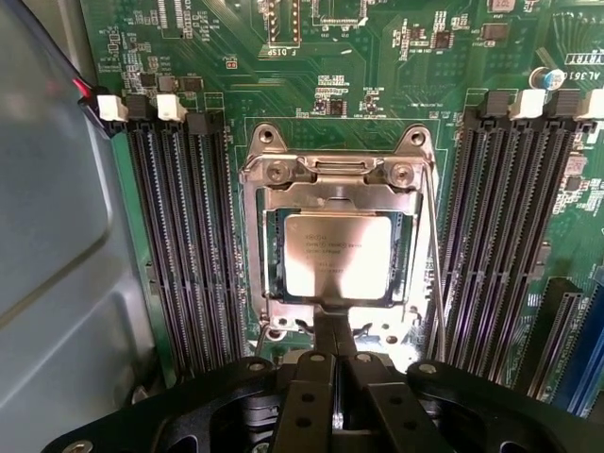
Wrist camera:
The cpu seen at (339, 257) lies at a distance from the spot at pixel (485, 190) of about 0.06 meters.
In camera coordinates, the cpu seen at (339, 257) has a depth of 0.15 meters.
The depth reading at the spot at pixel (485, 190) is 0.14 meters.
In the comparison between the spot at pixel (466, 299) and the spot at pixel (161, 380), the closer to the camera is the spot at pixel (466, 299).
